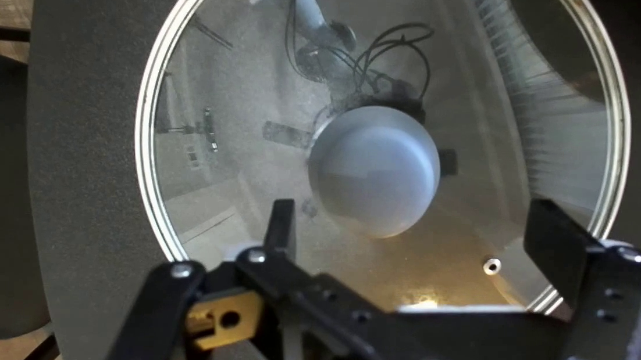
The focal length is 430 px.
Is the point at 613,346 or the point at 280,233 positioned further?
the point at 280,233

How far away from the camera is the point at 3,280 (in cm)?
61.6

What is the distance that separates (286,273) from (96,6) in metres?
0.22

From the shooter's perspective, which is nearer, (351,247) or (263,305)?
(263,305)

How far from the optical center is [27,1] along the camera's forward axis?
3.474 feet

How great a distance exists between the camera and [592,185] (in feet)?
0.76

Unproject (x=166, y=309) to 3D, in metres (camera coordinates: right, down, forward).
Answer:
(-0.034, 0.028, 0.095)

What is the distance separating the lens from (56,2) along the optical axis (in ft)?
0.82

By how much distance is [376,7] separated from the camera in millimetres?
227

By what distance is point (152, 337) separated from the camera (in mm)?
87

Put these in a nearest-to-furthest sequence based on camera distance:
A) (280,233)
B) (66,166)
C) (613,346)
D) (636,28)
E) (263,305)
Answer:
(613,346)
(263,305)
(280,233)
(636,28)
(66,166)

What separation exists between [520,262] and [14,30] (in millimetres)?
1135

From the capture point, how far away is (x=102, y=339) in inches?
11.91

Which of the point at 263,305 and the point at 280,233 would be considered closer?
the point at 263,305

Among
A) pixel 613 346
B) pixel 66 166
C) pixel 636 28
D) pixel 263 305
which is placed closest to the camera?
pixel 613 346

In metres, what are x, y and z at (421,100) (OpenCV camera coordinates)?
(0.056, -0.044, 0.236)

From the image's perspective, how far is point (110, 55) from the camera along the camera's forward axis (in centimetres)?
25.3

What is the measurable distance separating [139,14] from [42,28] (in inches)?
2.41

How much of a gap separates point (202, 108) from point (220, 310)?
0.546ft

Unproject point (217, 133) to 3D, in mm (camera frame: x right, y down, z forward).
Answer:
(-62, -28, 258)

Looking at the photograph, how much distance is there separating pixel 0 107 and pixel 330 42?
53.2 cm

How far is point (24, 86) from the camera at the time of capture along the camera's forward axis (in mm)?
568

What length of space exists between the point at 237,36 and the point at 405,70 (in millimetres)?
97
